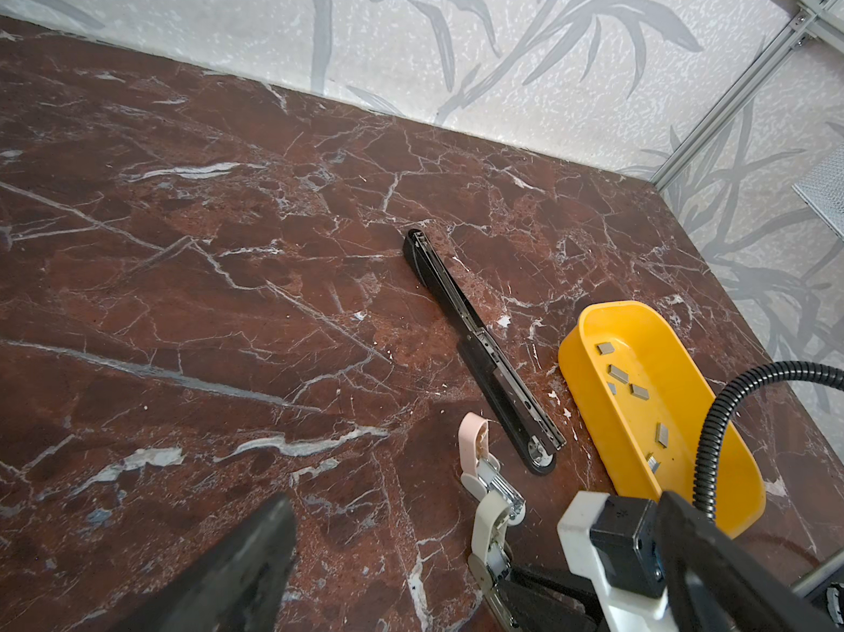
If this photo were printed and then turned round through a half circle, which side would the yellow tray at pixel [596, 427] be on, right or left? left
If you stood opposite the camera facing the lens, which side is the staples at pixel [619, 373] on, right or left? left
